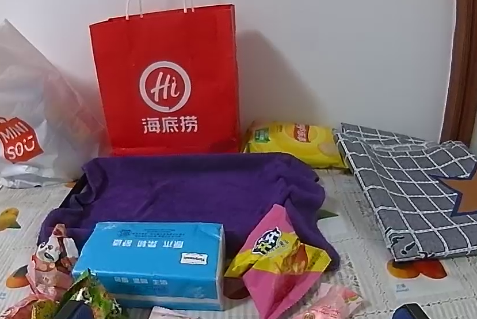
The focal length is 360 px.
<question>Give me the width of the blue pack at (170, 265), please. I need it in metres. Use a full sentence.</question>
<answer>The blue pack at (170, 265) measures 0.09 metres across.</answer>
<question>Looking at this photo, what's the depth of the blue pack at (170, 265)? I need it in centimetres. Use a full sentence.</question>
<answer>The blue pack at (170, 265) has a depth from the camera of 34 centimetres.</answer>
